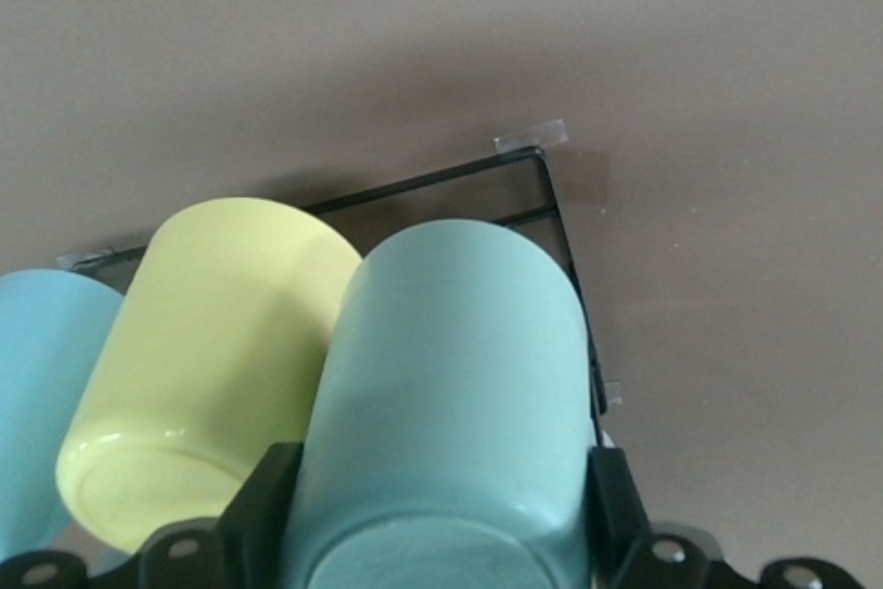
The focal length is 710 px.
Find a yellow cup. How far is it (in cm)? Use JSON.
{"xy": [211, 361], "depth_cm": 17.3}
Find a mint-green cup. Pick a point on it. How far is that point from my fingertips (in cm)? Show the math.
Where the fingertips would meet: pixel (451, 480), depth ~ 16.4 cm
Mint-green cup: pixel (439, 538), depth ~ 11.4 cm
Ahead = object depth - fingertip depth = 11.4 - 16.4 = -5.0 cm
Right of the fingertips ~ 0.1 cm
Down from the fingertips ~ -0.9 cm
Total distance = sqrt(ahead**2 + right**2 + down**2) = sqrt((-5.0)**2 + 0.1**2 + (-0.9)**2) = 5.1 cm
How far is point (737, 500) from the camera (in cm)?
35.8
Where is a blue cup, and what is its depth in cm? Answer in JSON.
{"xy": [0, 375], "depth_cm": 19.8}
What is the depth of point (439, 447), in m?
0.120
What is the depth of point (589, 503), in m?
0.137
